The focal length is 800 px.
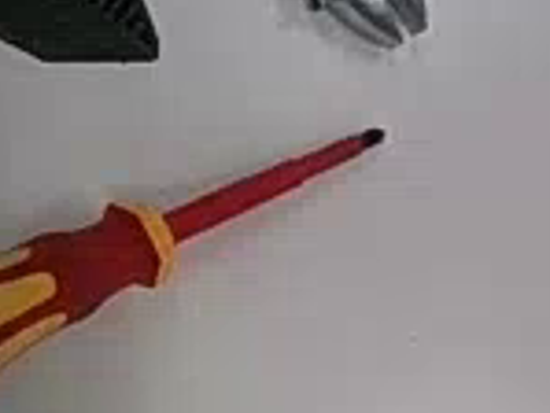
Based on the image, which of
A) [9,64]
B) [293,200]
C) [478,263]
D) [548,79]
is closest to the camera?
[9,64]

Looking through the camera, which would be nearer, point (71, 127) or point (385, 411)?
point (71, 127)

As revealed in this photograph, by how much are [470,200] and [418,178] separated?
0.027m

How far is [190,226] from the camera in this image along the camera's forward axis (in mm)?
245

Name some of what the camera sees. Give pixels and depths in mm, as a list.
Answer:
- insulated screwdriver (275,189): 264 mm

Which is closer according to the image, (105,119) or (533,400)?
(105,119)

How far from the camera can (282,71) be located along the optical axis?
291 millimetres

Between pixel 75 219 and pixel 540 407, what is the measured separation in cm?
19.9

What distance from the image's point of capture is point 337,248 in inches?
11.33

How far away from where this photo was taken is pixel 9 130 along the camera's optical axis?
0.243 metres

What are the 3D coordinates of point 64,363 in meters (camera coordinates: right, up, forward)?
(-0.057, -0.044, 0.236)

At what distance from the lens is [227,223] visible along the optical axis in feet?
0.885

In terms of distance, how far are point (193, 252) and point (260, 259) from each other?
0.023 m

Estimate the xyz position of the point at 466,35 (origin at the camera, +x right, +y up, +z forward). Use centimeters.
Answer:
(8.2, 7.3, 34.0)

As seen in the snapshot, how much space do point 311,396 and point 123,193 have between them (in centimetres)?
8.9

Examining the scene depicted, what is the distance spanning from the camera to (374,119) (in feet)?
1.008

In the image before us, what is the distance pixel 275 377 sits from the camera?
0.873 ft

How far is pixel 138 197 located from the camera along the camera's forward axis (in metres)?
0.257
